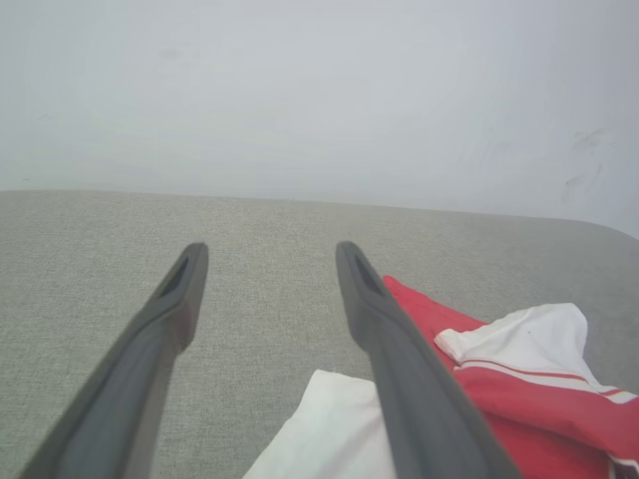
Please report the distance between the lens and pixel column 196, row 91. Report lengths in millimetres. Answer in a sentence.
The scene depth at pixel column 196, row 91 is 500 millimetres.

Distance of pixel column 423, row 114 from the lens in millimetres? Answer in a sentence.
The range from the camera to pixel column 423, row 114 is 608 millimetres.

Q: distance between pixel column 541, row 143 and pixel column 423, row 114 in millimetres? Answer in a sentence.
Between pixel column 541, row 143 and pixel column 423, row 114, the distance is 280 millimetres.

